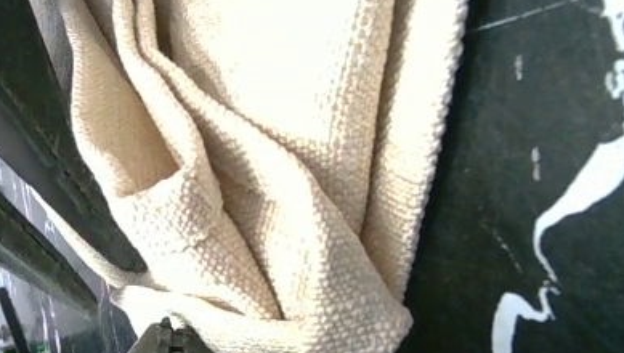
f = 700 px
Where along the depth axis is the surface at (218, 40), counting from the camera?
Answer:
0.109 m
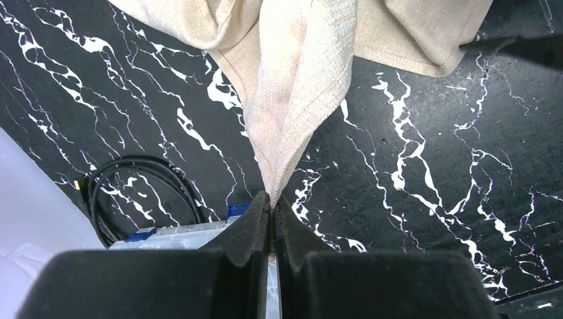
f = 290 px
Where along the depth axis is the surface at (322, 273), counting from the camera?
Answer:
0.032 m
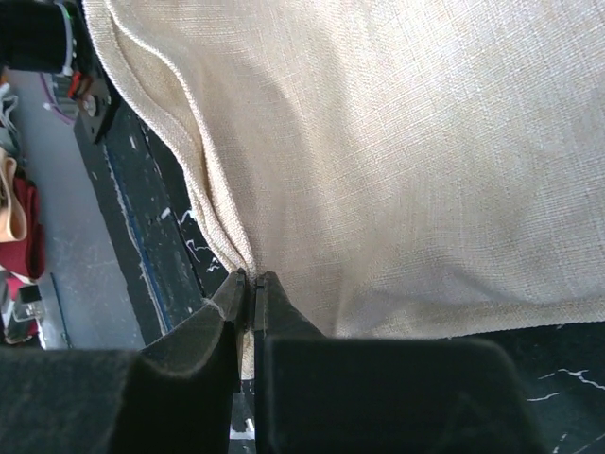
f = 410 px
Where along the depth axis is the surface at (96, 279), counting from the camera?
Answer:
0.440 m
